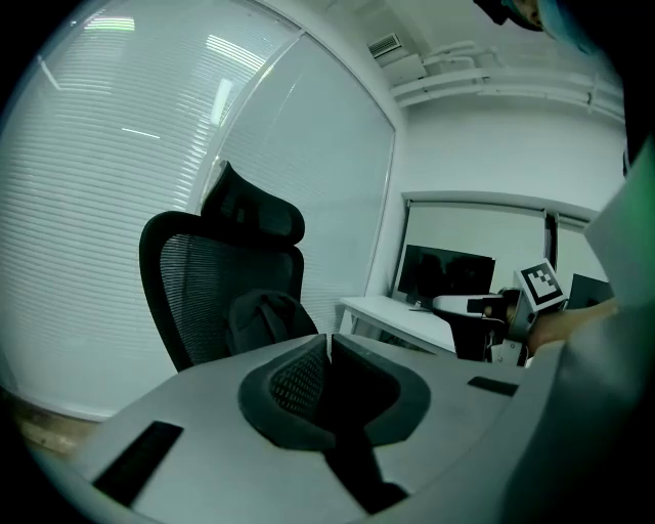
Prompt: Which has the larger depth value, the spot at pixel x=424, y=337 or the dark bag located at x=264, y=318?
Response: The spot at pixel x=424, y=337

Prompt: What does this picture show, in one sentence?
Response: It shows an office-like room seen through a fisheye camera, with a black mesh office chair, a white desk with a monitor, and a device bearing a square marker on the right.

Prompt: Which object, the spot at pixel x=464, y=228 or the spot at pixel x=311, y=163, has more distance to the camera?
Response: The spot at pixel x=464, y=228

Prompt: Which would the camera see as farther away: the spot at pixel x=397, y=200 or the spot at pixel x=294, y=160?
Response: The spot at pixel x=397, y=200

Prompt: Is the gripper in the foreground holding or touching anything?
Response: It doesn't appear to be holding anything.

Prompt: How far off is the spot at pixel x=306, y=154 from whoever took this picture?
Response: 705 mm

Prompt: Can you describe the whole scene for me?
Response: This is a wide-angle view of a pale room with large glass panels and striped blinds on the left. A black mesh chair with a headrest stands in front of the panels, and a white desk with a dark monitor is further back. On the right, someone's arm is near a device with a black-and-white square marker.

